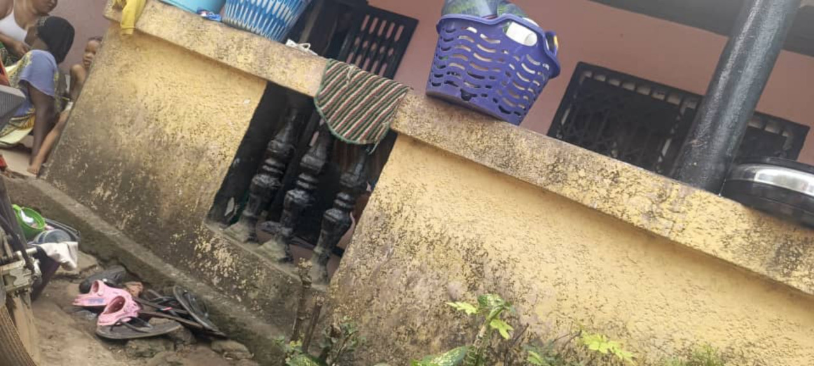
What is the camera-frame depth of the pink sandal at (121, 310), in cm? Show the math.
Edges: (96, 320), (140, 309)
Physical size parallel to the image plane ≈ 19.6 cm
Apparent size = sqrt((140 - 96)^2 + (320 - 309)^2) = 45 px
Focal length ≈ 560 px
Distance from the camera = focal length * physical size / apparent size = 560 * 19.6 / 45 = 243.9 cm
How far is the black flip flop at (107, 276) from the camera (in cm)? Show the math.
Edges: (78, 286), (126, 272)
Physical size parallel to the image plane ≈ 23.7 cm
Apparent size = sqrt((126 - 78)^2 + (286 - 272)^2) = 50 px
Distance from the camera = focal length * physical size / apparent size = 560 * 23.7 / 50 = 265.4 cm
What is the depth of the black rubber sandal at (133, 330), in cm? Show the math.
Edges: (95, 333), (180, 323)
Physical size parallel to the image plane ≈ 35.9 cm
Apparent size = sqrt((180 - 95)^2 + (333 - 323)^2) = 86 px
Distance from the camera = focal length * physical size / apparent size = 560 * 35.9 / 86 = 233.8 cm
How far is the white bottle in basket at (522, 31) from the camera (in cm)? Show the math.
Edges: (507, 26), (539, 26)
Physical size parallel to the image plane ≈ 11.6 cm
Apparent size = 539 - 507 = 32 px
Distance from the camera = focal length * physical size / apparent size = 560 * 11.6 / 32 = 203.0 cm
